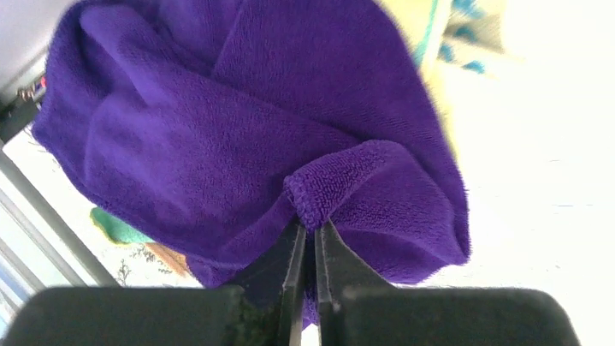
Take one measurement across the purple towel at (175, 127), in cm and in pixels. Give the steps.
True size ≈ 20.6 cm
Edges: (33, 130), (438, 124)
Size in pixels = √((438 − 33)² + (130 − 124)²) = 405 px
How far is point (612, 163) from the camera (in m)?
0.24
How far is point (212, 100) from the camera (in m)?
0.15
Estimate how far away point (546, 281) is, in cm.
26.0
